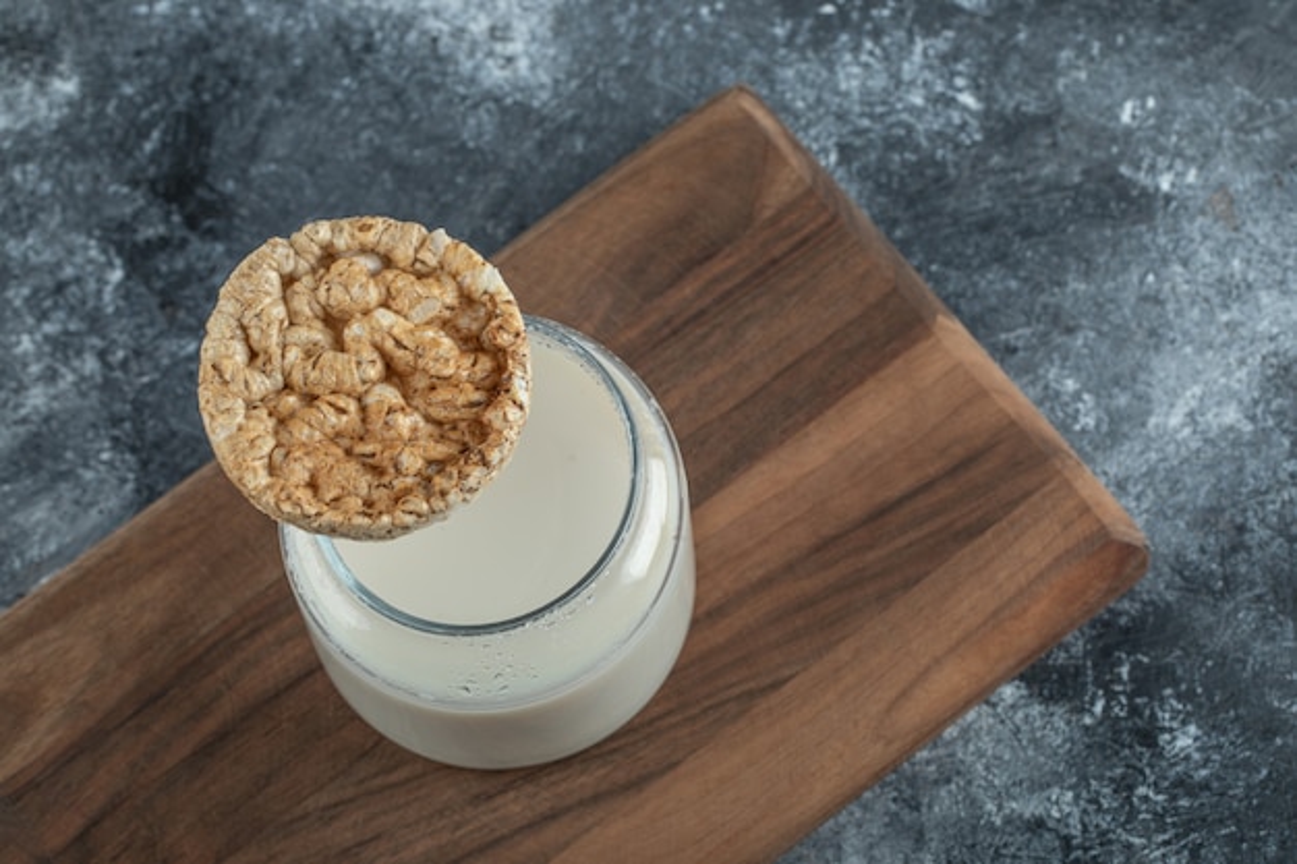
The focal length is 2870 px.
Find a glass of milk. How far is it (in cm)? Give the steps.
Position in the image: (521, 583)
Endpoints: (380, 728), (666, 421)
Span in pixels = sqrt((666 - 380)^2 + (728 - 421)^2) = 420 px
Physical span: about 10.0 cm
Distance = focal length * physical span / span in pixels = 2870 * 10.0 / 420 = 68.3 cm
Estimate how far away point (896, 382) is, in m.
0.768
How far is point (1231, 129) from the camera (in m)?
0.899
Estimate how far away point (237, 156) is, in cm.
89.8
